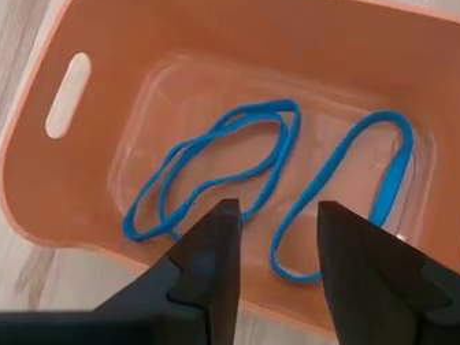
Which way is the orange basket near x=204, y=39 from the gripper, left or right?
left

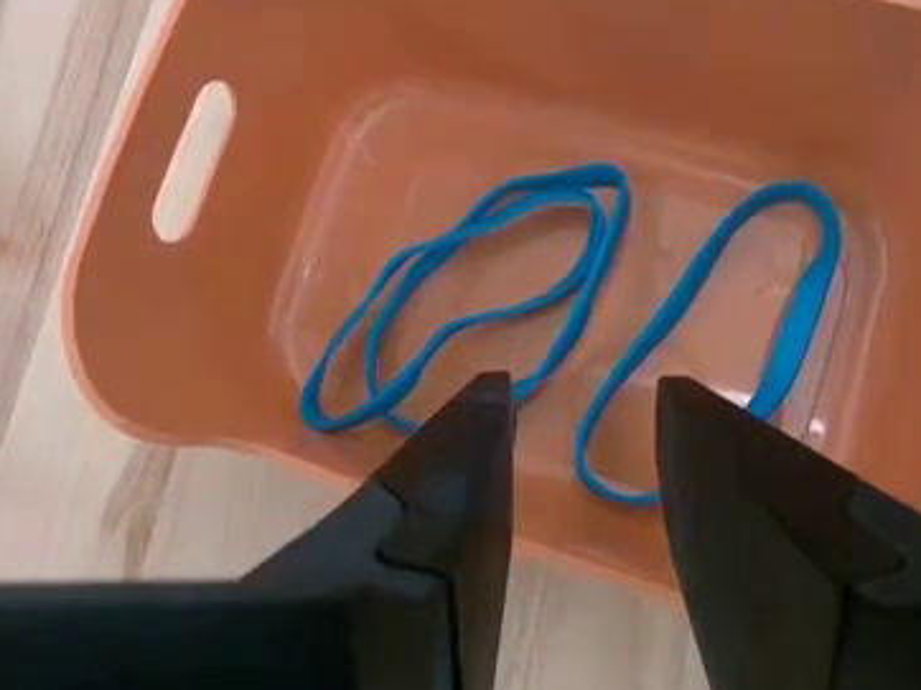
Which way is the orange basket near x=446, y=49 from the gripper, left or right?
left

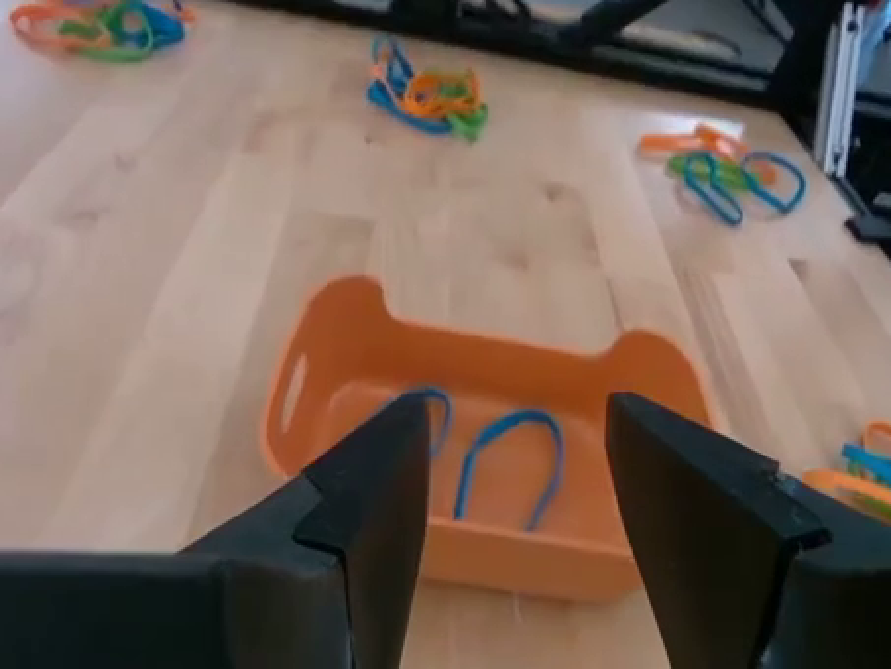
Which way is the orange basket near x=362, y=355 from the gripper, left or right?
left

